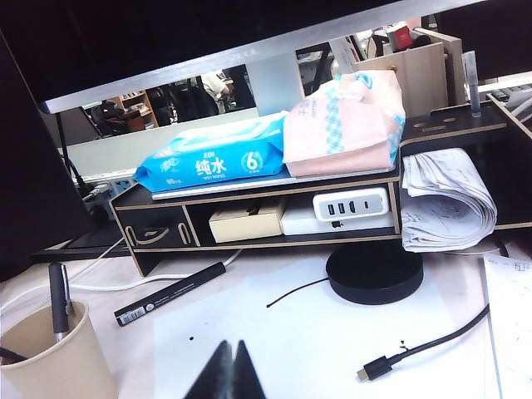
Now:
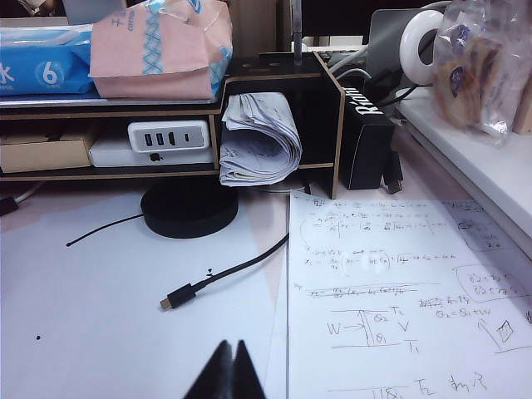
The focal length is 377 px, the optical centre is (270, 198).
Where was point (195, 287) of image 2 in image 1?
[391, 360]
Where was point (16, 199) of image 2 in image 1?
[224, 263]
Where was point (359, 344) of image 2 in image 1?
out of view
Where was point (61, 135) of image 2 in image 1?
[259, 209]
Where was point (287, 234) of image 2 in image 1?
[486, 306]
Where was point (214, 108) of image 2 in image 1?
[393, 176]
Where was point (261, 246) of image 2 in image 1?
[456, 317]
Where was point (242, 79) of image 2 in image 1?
[416, 140]
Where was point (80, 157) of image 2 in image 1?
[273, 227]
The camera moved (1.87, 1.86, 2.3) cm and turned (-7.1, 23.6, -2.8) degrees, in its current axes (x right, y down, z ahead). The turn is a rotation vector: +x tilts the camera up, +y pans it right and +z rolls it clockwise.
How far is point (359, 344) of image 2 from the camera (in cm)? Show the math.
Match in image 1: out of view, so can't triangulate
Depth by eye ≈ 26.2 cm
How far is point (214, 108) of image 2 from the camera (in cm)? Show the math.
Match in image 1: (393, 176)
Lens distortion: small
With the camera's turn undone = (393, 176) rotated by (7.1, -23.6, 2.8) degrees = (236, 132)
Shift in y = 132 - 108 = 24 px
Pixels from centre = 132 - 198 = -66 px
Depth = (focal length × move down - pixels from centre × move ahead) / shift = (377 × 1.86 - (-66) × 2.3) / 24 = (701.22 - (-151.8)) / 24 = 853.02 / 24 = 35.5 cm
